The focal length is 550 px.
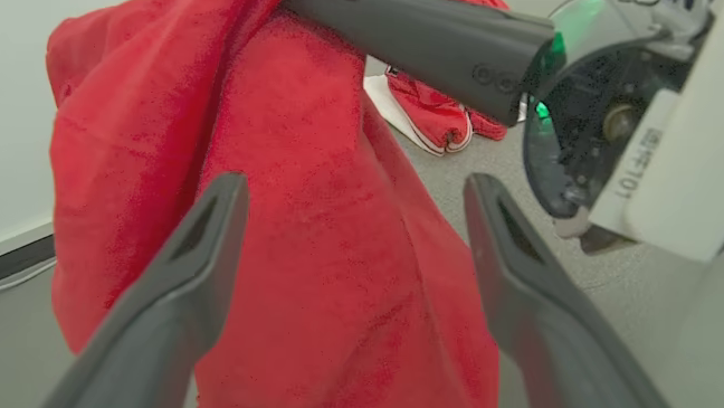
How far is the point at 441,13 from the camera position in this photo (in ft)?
0.468

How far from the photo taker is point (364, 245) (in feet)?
0.517

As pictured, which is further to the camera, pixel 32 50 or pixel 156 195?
pixel 32 50

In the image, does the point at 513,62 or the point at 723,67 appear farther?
the point at 513,62

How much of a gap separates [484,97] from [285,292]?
0.257ft

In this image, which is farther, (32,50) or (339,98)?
(32,50)

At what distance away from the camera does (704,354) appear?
0.803 meters

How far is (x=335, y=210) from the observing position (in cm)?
15.5

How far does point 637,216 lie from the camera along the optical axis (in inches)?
4.66

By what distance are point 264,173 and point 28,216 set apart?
801 millimetres

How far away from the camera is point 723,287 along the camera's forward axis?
923mm

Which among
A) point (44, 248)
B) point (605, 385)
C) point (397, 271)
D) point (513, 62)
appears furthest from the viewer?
point (44, 248)

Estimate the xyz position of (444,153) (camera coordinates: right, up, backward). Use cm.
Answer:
(7.9, 4.9, -53.0)

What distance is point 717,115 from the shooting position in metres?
0.105

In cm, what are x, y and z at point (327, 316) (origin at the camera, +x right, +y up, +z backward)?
(-1.0, -3.3, -16.2)

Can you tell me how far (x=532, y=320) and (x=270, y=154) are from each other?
0.092 metres

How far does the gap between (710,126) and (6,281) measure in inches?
36.48

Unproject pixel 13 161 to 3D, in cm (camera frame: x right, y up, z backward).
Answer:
(-49.3, 5.9, -74.2)

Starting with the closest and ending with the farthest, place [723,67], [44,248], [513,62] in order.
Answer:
[723,67] < [513,62] < [44,248]

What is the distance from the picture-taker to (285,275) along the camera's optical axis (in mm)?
158

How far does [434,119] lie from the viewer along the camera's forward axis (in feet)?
1.706

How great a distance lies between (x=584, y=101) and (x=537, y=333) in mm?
79

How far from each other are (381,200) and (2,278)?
0.850 metres
